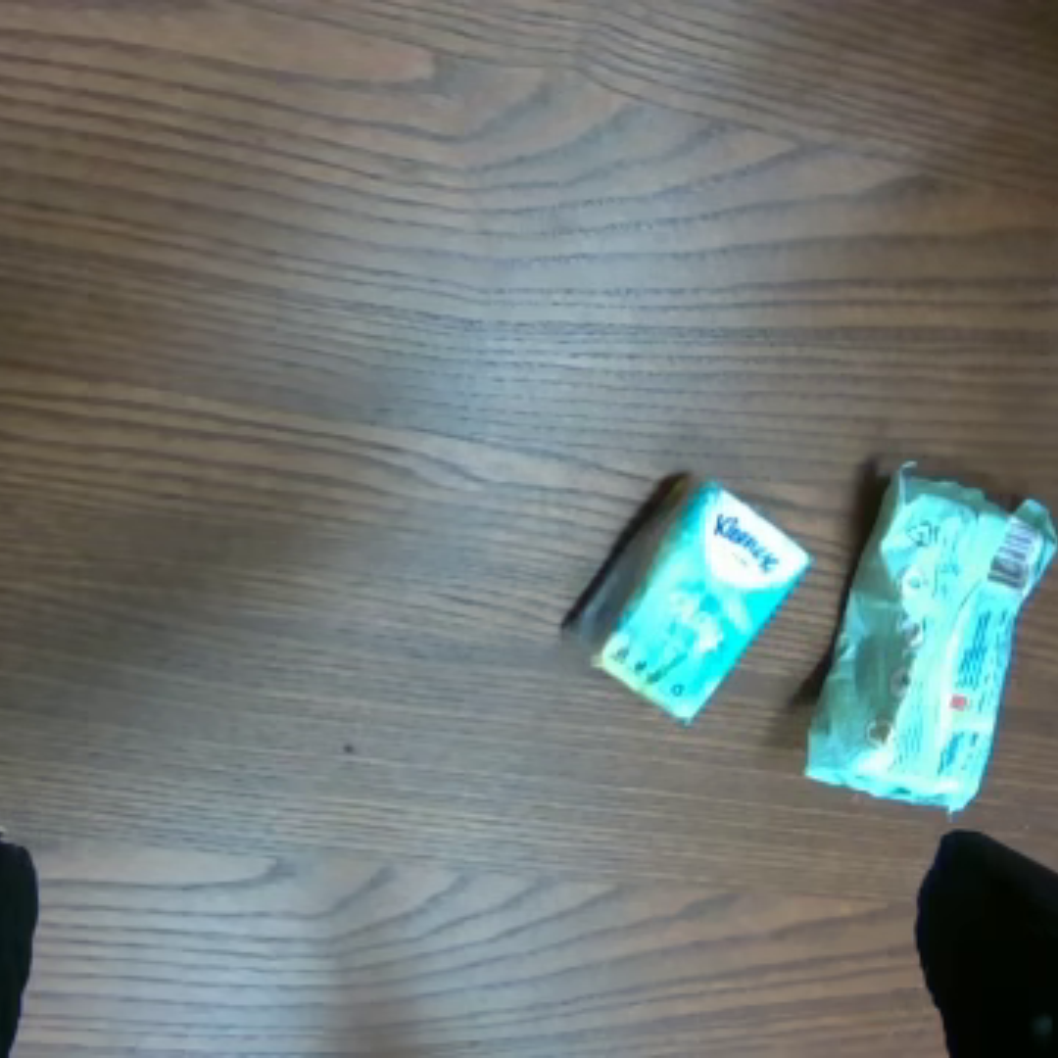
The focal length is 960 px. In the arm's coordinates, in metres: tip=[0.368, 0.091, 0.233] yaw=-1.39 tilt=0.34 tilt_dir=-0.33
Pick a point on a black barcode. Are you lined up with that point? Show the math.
Black barcode: at (1009, 571)
Going straight down, the gripper lands at: (348, 514)
Offset right in the picture ≈ 0.240 m
Offset up in the picture ≈ -0.021 m
Picture right, in the arm's axes = (cos(yaw), sin(yaw)) = (cos(-1.39), sin(-1.39)) = (0.180, -0.984)
Picture up, in the arm's axes = (-sin(yaw), cos(yaw)) = (0.984, 0.180)
Move = offset right × picture right + offset up × picture up = 0.240 × (0.180, -0.984) + (-0.021) × (0.984, 0.180) = (0.023, -0.240) m
New position = tip + move = (0.368, 0.091) + (0.023, -0.240) = (0.391, -0.149) m
Distance to move = √(0.023² + (-0.240)²) = 0.241 m
Lined up (within 0.02 m)? 0.241 ≥ 0.02, so no
